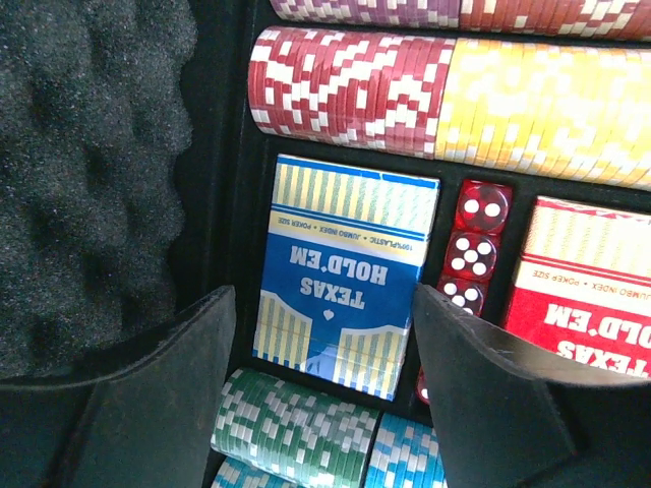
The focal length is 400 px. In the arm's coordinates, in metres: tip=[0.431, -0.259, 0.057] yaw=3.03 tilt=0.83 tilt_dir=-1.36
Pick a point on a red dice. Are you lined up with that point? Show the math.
Red dice: at (484, 202)
Going straight down, the gripper lands at: (334, 287)
Error right in the image ~ 0.057 m
Error up in the image ~ 0.034 m
Image right, in the arm's axes = (cos(yaw), sin(yaw)) = (cos(3.03), sin(3.03)) = (-0.994, 0.111)
Image up, in the arm's axes = (-sin(yaw), cos(yaw)) = (-0.111, -0.994)
Move = error right * image right + error up * image up = 0.057 * (-0.994, 0.111) + 0.034 * (-0.111, -0.994) = (-0.060, -0.027) m
Target = tip + move = (0.431, -0.259) + (-0.060, -0.027) = (0.371, -0.286) m
Length of the move = sqrt((-0.060)**2 + (-0.027)**2) = 0.066 m
Lined up (within 0.02 m)? 0.066 >= 0.02, so no
